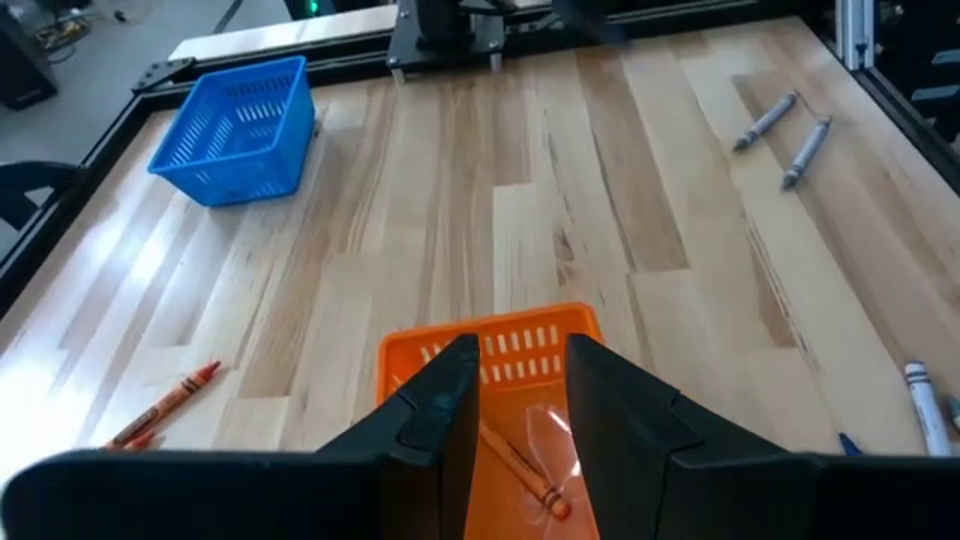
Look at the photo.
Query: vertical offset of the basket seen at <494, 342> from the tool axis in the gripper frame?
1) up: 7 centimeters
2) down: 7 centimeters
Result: 2
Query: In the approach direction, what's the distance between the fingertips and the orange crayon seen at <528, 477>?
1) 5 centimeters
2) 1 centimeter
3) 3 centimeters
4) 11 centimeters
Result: 4
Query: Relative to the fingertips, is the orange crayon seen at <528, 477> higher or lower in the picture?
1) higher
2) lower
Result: 2
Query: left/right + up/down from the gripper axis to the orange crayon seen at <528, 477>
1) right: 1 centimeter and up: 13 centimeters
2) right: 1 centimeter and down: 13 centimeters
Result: 2
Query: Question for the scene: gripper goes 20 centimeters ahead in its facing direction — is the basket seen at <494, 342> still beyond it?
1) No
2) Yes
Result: 1
